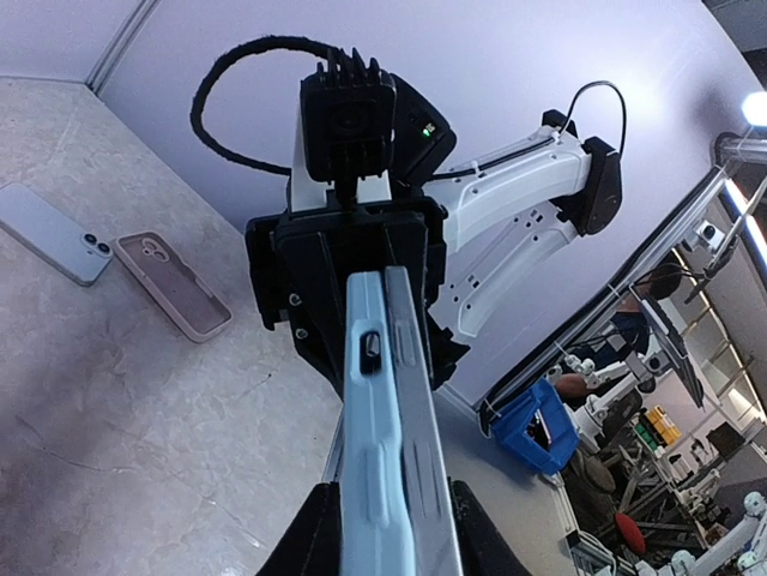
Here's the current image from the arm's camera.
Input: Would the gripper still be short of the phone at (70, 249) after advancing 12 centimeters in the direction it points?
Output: Yes
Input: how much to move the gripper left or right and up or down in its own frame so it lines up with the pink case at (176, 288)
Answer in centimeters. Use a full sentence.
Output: The alignment correction needed for the pink case at (176, 288) in the gripper frame is 22.6 centimeters to the left and 10.0 centimeters down.
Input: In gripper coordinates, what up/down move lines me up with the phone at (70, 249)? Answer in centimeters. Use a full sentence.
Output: The up/down offset of the phone at (70, 249) from the tool axis, in the end effector's frame, is 2.3 centimeters down.
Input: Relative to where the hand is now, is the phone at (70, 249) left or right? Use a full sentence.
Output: Horizontally, the phone at (70, 249) is offset from the gripper to the left.
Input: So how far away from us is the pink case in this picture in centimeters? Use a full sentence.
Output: The estimated depth of the pink case from the camera is 42.5 centimeters.
